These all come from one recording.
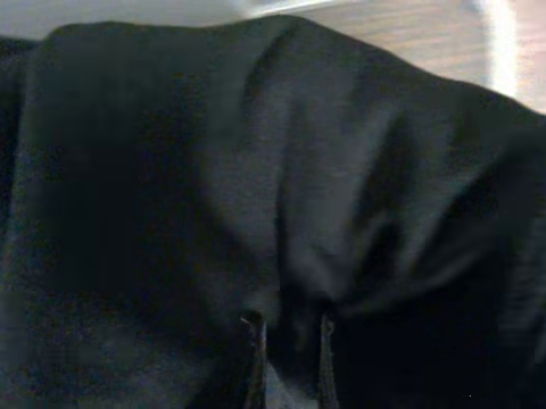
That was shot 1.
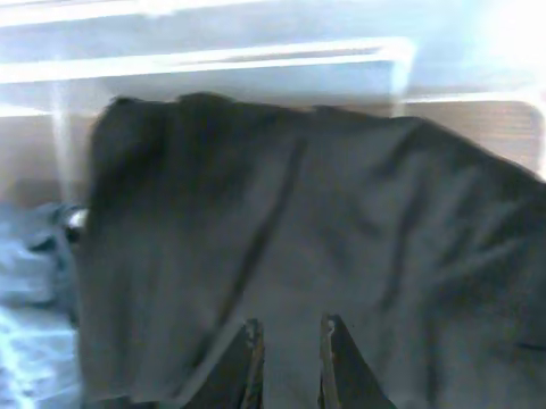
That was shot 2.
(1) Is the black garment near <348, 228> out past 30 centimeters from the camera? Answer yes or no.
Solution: No
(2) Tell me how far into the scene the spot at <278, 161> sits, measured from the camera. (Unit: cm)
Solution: 15.5 centimeters
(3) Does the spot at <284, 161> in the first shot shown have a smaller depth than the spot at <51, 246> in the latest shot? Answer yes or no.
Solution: Yes
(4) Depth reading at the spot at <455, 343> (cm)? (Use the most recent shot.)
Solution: 14.3 centimeters
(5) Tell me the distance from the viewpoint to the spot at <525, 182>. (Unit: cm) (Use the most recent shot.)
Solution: 14.3 centimeters
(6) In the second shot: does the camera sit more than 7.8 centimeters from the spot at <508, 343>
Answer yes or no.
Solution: Yes
